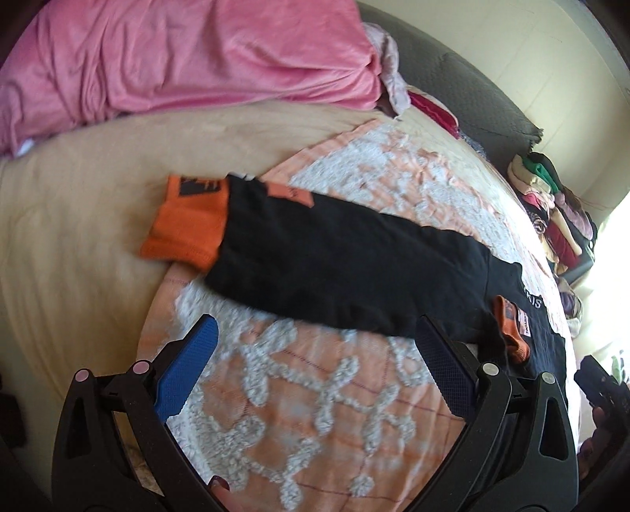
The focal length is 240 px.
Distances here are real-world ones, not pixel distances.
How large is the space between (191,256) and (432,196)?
0.38m

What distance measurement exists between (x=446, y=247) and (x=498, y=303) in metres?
0.11

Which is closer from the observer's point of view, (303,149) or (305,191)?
(305,191)

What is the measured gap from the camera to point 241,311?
13.4cm

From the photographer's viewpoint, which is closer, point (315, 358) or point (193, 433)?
point (193, 433)

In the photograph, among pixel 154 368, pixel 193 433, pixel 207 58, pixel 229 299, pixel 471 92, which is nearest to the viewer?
pixel 154 368

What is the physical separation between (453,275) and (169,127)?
1.180 ft

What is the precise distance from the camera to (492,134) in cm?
140.5

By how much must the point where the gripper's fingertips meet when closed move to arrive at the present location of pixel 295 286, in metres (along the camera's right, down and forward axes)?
(-0.012, -0.013, 0.020)

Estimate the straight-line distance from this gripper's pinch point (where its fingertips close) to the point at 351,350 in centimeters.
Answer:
4.0

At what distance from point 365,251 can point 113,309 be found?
18.9cm

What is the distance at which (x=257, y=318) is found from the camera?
0.14 metres

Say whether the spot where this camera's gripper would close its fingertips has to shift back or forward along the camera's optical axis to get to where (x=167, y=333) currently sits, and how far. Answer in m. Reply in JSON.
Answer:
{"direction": "back", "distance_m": 0.025}

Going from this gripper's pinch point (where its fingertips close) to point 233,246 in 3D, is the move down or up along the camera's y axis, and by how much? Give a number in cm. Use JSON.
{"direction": "up", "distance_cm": 3.8}

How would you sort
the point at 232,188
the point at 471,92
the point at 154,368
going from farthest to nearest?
1. the point at 471,92
2. the point at 232,188
3. the point at 154,368

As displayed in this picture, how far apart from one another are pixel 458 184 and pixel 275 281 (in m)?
0.55

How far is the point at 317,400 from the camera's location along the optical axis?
0.12 meters

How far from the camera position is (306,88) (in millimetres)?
351

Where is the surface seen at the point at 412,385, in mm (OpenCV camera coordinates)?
(69, 95, 143)

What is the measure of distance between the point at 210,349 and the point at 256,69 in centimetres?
33.2

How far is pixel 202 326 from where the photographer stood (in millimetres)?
92

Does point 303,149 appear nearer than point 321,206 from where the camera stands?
No

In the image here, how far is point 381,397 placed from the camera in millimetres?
132

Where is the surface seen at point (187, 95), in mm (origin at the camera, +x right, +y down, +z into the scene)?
(-169, -206, 240)

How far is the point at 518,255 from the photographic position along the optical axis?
46.5cm

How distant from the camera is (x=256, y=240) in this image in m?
0.16

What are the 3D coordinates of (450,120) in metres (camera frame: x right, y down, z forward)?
(0.843, -0.813, 1.177)
